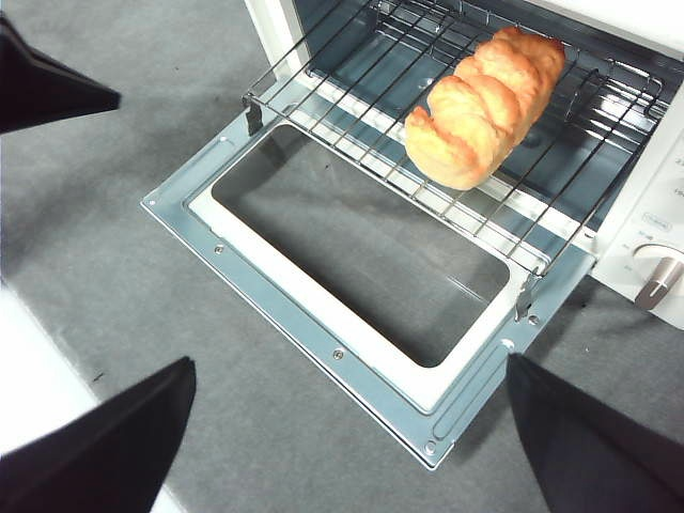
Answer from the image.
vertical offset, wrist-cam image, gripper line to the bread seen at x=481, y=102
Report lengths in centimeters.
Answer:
5.5 centimetres up
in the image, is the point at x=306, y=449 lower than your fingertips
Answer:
yes
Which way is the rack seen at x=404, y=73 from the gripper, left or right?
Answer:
right
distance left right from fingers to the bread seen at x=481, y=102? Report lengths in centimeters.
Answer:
7.0 centimetres right
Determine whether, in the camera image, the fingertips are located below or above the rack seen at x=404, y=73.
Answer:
below
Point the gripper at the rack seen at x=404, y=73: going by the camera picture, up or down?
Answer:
up
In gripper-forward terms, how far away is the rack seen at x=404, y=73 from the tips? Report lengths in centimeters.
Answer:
35.8 centimetres
